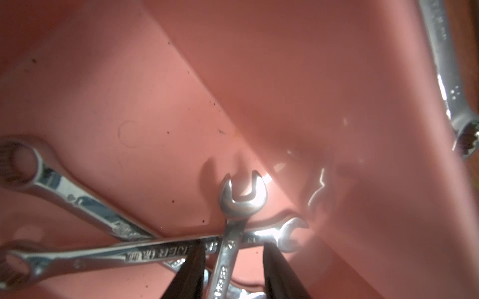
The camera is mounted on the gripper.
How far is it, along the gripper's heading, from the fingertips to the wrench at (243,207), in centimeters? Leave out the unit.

1.3

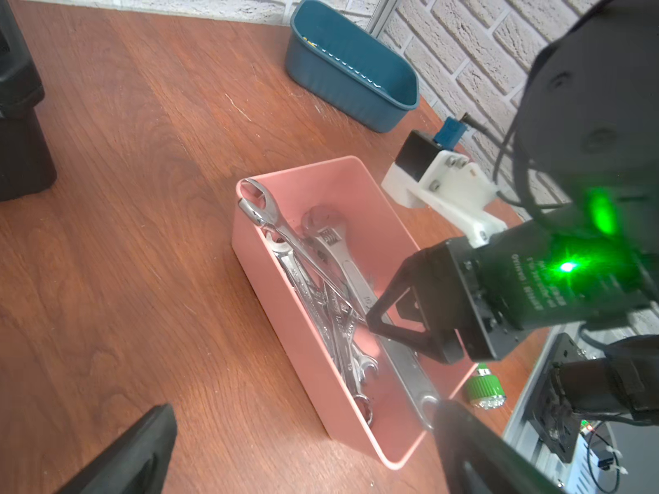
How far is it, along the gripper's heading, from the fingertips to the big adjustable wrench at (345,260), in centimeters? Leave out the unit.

20.8

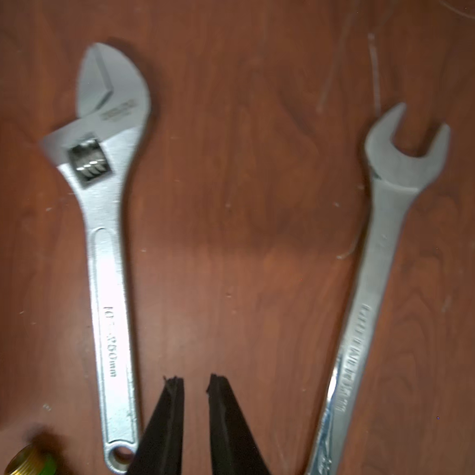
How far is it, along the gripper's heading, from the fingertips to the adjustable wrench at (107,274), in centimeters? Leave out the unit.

7.1

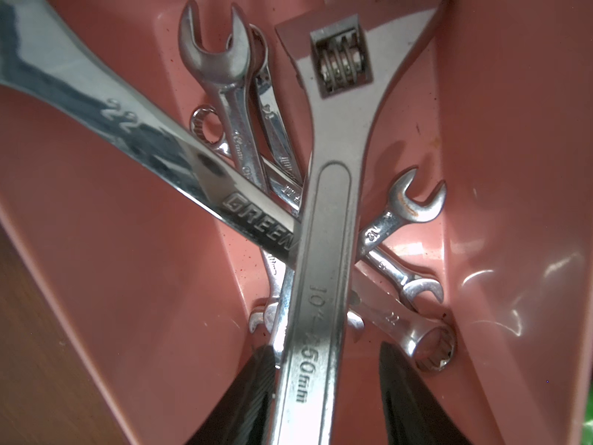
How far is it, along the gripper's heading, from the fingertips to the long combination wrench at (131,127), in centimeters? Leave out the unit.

1.5

